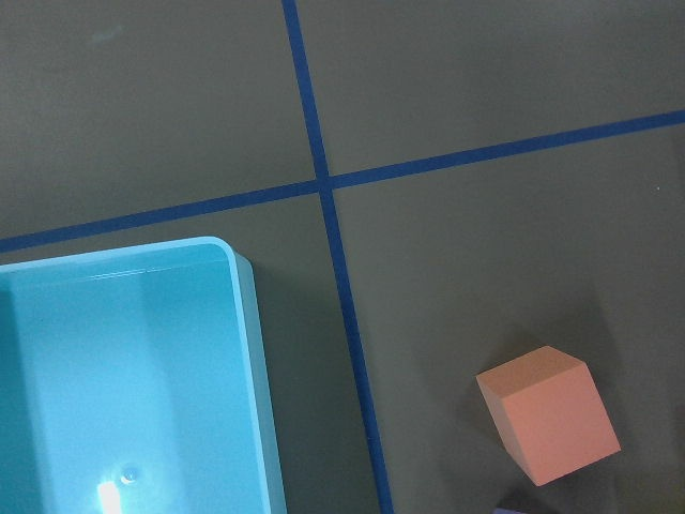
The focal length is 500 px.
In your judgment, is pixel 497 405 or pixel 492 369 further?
pixel 492 369

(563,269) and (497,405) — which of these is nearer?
(497,405)

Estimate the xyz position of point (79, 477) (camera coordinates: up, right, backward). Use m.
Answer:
(-0.159, -0.191, -0.361)

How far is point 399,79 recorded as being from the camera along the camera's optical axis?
376 mm

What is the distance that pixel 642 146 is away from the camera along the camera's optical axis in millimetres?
382

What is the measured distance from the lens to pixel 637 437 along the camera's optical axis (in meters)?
0.374

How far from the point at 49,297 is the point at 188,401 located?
0.127 m

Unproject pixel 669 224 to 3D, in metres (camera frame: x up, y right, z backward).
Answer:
(0.027, 0.251, -0.380)

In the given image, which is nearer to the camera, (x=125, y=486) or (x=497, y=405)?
(x=497, y=405)

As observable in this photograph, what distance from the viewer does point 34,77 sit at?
1.219 feet

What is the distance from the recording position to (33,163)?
14.61 inches

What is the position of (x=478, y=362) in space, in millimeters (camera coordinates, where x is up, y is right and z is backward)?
(-78, 103, -374)

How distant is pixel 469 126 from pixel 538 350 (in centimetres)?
17.6

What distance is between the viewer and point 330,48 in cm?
37.5

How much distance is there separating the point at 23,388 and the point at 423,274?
0.305 meters

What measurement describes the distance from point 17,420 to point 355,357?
0.823 ft

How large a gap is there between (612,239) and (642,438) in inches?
6.00

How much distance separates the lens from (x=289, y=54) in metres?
0.374

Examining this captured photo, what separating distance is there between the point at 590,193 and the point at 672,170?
2.70 inches

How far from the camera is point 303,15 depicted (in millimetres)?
374

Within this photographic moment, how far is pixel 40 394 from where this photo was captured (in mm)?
361
